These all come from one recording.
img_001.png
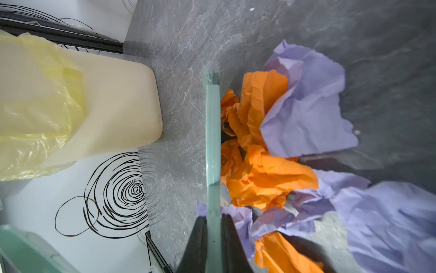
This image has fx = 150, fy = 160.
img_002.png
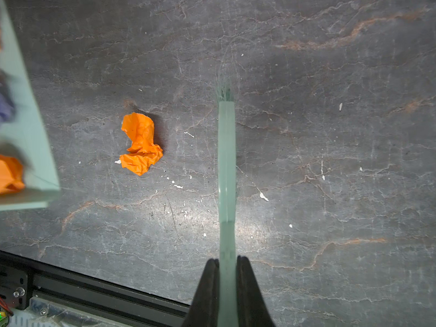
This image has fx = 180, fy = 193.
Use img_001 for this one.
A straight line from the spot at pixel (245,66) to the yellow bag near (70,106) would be 0.274 metres long.
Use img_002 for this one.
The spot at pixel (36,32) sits 0.281 metres from the camera.
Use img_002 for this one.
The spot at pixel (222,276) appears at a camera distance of 0.078 metres.
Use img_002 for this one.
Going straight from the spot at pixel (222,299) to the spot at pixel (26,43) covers 0.419 metres.
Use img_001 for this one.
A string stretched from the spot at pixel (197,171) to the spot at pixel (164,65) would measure 0.214 metres.
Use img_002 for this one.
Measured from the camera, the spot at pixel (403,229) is 0.234 metres away.
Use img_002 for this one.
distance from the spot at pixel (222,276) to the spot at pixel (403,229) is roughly 0.296 metres
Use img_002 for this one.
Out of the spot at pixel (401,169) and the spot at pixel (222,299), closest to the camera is the spot at pixel (222,299).
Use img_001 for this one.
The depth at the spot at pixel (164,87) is 0.330 metres.
